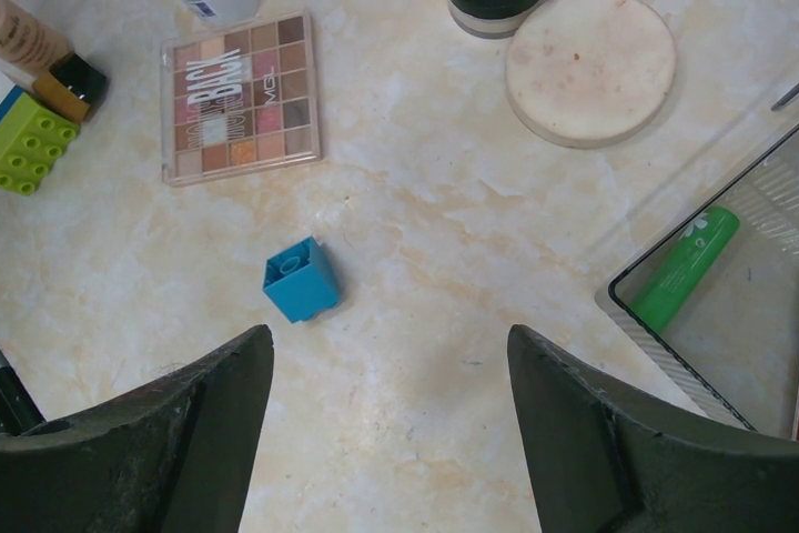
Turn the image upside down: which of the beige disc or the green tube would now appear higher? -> The green tube
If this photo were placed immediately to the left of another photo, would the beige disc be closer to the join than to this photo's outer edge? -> Yes
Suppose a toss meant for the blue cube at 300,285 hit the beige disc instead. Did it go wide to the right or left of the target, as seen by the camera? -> Right
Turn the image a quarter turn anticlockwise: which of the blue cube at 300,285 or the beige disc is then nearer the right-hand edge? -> The blue cube
